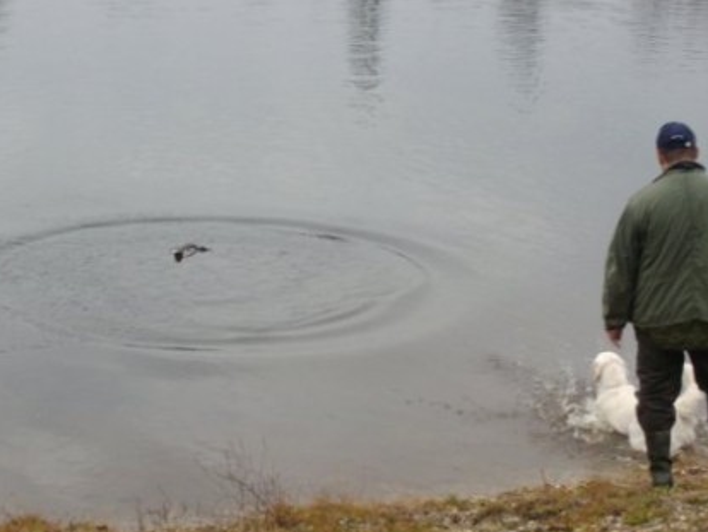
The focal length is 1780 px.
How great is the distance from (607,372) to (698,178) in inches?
142

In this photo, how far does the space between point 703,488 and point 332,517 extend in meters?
2.12

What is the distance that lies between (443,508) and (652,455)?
1398 millimetres

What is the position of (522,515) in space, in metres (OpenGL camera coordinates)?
(0.93, -1.38, -9.85)

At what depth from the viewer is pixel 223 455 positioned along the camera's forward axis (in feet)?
41.5

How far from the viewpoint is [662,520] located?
9.19 meters

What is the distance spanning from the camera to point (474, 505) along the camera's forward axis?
10597mm

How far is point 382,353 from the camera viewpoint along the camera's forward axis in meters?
14.6

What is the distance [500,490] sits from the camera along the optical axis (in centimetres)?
1180

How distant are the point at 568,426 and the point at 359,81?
14.2 metres

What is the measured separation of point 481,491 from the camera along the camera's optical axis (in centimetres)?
1179

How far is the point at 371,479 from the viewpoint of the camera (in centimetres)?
1210

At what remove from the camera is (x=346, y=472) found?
1225 centimetres

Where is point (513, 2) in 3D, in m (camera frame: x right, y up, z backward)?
(3.06, 5.04, -34.01)

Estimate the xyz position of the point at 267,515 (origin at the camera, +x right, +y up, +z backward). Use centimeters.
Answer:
(-49, -141, -1014)

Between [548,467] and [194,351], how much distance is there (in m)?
3.67

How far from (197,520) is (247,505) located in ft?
1.36

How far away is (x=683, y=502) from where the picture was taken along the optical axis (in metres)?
9.45
